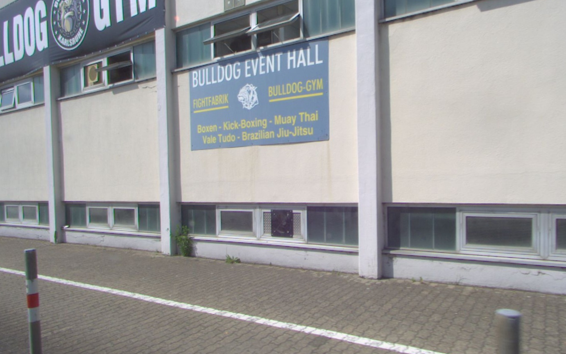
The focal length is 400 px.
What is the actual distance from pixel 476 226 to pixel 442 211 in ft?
1.51

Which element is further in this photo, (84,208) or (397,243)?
(84,208)

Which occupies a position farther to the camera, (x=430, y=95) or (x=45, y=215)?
(x=45, y=215)

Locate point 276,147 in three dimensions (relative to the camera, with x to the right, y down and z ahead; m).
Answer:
(-0.09, -0.46, 6.67)

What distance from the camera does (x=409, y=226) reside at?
5.31 meters

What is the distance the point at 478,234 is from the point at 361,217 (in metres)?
1.54

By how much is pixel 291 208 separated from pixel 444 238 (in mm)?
2471

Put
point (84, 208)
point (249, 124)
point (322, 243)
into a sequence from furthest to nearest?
point (84, 208) → point (249, 124) → point (322, 243)

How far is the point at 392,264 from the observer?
5.44 meters

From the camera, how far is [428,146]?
5.21 meters

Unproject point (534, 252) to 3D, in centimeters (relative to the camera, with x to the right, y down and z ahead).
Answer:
(298, 86, 451)

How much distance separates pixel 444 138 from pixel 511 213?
121 centimetres

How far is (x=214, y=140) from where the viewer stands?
747 cm

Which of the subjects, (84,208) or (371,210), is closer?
(371,210)

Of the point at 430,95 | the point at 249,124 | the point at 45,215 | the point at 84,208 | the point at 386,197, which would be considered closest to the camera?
the point at 430,95

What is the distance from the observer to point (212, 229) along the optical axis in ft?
24.8

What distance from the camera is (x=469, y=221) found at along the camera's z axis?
4.95 m

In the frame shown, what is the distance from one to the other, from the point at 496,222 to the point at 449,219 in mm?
553

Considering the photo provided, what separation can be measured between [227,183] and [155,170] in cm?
202

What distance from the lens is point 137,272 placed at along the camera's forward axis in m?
6.63

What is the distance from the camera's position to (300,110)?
6333 mm

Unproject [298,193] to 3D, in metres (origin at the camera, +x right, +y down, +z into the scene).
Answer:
(0.26, 0.25, 6.41)

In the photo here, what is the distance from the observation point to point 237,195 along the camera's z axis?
7161 mm
